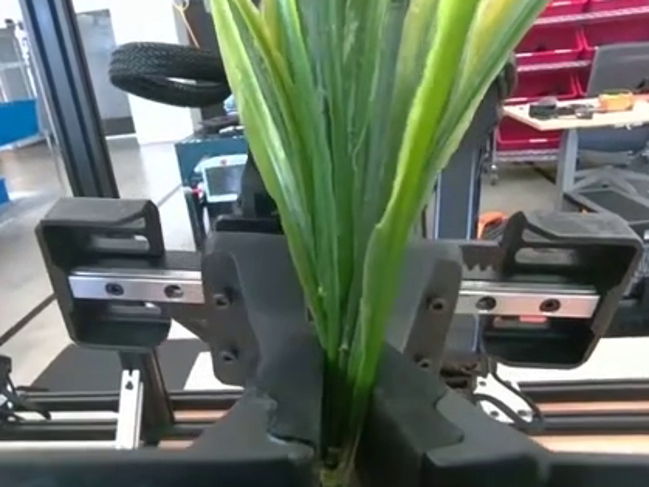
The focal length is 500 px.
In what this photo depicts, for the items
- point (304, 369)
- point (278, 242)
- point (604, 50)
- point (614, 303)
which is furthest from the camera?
point (604, 50)

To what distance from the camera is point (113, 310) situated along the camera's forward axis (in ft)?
0.577

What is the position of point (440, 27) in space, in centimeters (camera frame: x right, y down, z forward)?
(1.7, -3.2, 7.7)

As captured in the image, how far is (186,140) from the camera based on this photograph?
8.429 feet

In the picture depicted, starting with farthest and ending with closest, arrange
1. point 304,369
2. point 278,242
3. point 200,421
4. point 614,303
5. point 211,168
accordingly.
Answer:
point 211,168 > point 200,421 > point 614,303 > point 278,242 > point 304,369

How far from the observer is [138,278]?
0.157 m

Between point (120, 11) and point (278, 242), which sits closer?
point (278, 242)

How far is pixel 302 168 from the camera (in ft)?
0.284

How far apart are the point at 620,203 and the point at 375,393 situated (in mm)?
2438

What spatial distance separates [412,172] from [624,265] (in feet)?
0.351

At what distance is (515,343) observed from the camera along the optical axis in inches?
7.11

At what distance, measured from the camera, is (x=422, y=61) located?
3.17 inches

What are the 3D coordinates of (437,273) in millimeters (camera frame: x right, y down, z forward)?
(30, 8, 140)

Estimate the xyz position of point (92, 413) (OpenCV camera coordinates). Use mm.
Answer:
(-311, 226, 641)

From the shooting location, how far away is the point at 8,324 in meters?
2.746

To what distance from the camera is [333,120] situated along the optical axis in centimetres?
8.4

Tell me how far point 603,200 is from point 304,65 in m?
2.485

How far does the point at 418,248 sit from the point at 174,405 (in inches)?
22.85

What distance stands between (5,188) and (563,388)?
4.574 metres

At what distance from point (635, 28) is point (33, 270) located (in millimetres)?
4660

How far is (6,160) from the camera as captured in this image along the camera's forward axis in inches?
185.84

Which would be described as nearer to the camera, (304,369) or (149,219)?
(304,369)

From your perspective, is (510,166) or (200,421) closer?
(200,421)
